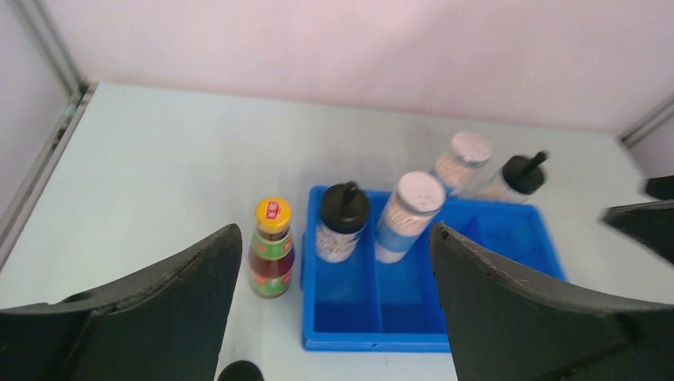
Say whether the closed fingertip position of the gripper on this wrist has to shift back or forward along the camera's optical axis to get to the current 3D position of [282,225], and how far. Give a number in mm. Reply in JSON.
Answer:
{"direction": "forward", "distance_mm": 157}

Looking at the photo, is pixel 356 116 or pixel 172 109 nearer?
pixel 172 109

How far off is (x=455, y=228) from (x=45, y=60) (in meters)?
0.706

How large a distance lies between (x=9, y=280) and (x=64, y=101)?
332mm

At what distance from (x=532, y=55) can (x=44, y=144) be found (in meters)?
0.848

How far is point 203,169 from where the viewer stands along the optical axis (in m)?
0.544

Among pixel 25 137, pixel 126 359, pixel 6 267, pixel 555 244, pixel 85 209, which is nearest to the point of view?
pixel 126 359

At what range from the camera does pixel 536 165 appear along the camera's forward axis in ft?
1.640

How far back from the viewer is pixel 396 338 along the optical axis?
0.368 meters

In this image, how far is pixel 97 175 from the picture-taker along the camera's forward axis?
505 millimetres

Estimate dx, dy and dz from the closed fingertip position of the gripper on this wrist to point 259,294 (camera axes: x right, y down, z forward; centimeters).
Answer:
(-10.1, 11.4, 29.0)

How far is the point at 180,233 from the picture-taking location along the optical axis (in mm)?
478

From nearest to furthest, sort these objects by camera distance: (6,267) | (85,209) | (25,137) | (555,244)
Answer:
(6,267) → (85,209) → (25,137) → (555,244)

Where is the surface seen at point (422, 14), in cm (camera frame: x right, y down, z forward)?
(13.5, -28.5, 54.6)

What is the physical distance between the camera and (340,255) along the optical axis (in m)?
0.473

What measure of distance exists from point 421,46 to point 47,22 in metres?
0.594

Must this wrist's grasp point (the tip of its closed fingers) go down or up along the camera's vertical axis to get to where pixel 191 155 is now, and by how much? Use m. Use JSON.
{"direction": "up", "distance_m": 0.076}

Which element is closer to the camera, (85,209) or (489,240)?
(85,209)

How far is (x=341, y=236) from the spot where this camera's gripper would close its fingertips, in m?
0.280

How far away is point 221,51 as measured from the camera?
58.3 cm

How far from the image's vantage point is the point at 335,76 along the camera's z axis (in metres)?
0.636

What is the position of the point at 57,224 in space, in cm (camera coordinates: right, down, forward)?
(-37.8, 4.4, 45.5)

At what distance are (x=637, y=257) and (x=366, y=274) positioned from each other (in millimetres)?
509

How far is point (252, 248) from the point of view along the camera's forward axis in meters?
0.356

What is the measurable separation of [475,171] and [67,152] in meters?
0.606

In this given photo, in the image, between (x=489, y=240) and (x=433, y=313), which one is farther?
(x=489, y=240)

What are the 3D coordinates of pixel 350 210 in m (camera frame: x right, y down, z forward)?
(0.015, 0.023, 0.412)
